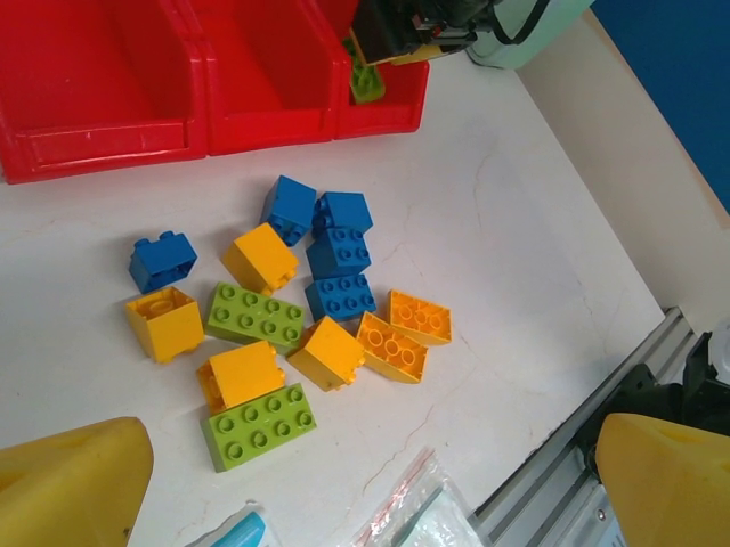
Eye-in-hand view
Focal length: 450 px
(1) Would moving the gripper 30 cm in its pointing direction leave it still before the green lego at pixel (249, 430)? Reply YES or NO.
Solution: NO
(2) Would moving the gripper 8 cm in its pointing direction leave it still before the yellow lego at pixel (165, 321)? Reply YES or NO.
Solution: YES
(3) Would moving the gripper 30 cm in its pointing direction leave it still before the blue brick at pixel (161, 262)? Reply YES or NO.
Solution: NO
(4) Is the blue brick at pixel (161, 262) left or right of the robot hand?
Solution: left
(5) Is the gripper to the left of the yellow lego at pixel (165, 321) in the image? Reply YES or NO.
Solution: NO
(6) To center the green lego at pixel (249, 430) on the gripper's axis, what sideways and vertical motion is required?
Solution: 72 mm left, then 127 mm down
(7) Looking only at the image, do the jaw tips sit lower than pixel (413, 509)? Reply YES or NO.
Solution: NO
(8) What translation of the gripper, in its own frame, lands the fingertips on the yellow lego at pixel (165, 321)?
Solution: 118 mm left, then 65 mm down, then 150 mm forward
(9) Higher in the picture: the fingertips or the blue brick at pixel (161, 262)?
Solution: the blue brick at pixel (161, 262)
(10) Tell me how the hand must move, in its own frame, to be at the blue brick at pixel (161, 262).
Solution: 125 mm left, then 38 mm down, then 174 mm forward
